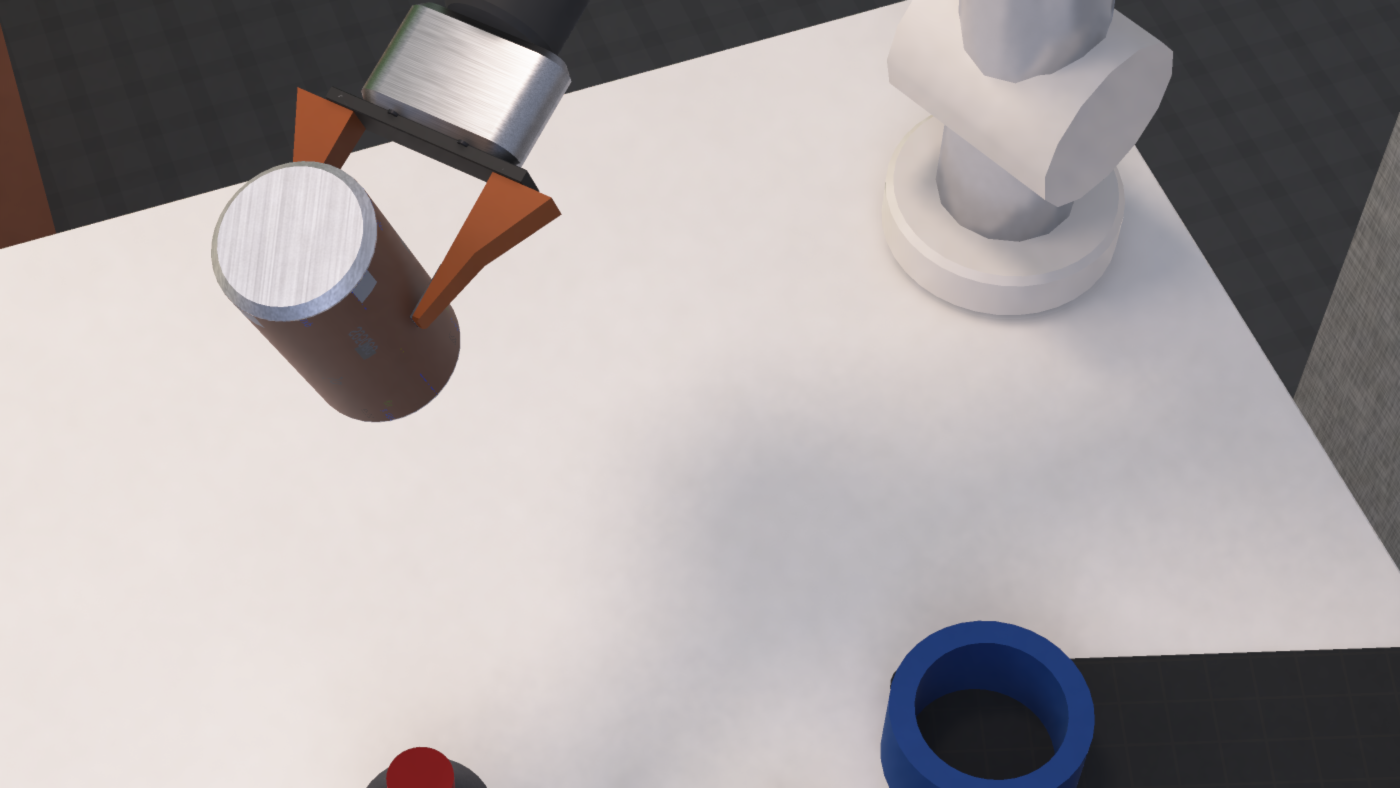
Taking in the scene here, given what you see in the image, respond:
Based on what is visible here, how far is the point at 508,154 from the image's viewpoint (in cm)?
107.9

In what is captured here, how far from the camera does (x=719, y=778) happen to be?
4.460 feet

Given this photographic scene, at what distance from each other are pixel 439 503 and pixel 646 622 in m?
0.132

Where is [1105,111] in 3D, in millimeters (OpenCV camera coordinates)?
(212, -148, 1417)

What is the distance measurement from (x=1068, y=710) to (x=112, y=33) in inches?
66.28

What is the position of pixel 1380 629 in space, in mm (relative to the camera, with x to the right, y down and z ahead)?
(357, 124, 1421)

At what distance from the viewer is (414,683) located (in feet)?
4.543

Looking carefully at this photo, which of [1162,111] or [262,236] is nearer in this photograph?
[262,236]

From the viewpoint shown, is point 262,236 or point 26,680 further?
point 26,680

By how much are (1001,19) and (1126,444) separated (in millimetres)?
258

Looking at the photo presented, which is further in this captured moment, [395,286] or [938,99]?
[938,99]

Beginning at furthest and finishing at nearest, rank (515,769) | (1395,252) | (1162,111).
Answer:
(1162,111) → (1395,252) → (515,769)

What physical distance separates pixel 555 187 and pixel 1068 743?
46.7cm

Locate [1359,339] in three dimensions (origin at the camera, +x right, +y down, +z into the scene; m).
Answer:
(0.531, -0.044, 2.176)

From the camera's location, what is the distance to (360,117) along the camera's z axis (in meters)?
1.102

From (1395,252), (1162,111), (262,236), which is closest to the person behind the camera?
(262,236)

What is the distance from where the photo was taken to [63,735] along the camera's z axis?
53.61 inches

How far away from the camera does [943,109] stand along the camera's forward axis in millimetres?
1447

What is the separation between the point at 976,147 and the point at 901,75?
2.21 inches

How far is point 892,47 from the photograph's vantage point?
4.752 ft

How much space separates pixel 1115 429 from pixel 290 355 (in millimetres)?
581

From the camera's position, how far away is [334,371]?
1065 millimetres

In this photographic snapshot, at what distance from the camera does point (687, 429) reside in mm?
1479
